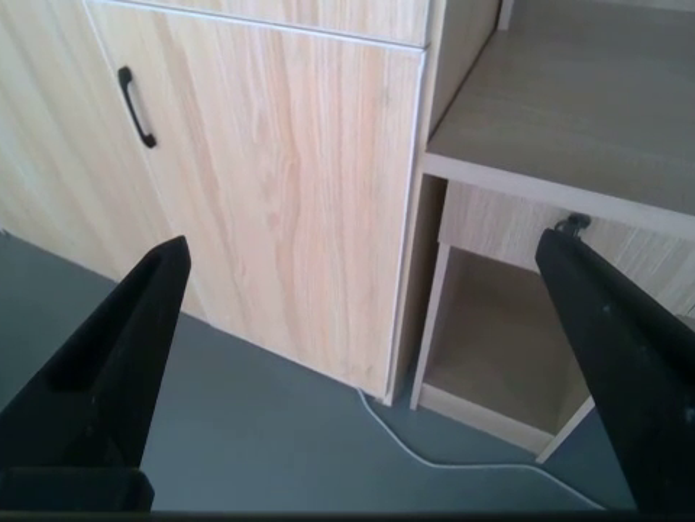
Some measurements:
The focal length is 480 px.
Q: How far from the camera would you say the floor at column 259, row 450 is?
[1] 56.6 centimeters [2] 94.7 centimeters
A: [2]
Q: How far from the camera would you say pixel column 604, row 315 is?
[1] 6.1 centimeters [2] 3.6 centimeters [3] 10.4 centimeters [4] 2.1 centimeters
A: [3]
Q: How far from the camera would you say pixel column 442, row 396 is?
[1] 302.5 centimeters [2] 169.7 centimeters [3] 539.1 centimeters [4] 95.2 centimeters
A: [4]
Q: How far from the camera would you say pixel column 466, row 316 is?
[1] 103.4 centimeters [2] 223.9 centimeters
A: [1]
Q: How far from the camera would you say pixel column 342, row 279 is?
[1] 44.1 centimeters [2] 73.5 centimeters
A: [2]
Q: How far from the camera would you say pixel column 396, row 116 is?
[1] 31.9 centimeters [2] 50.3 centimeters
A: [2]
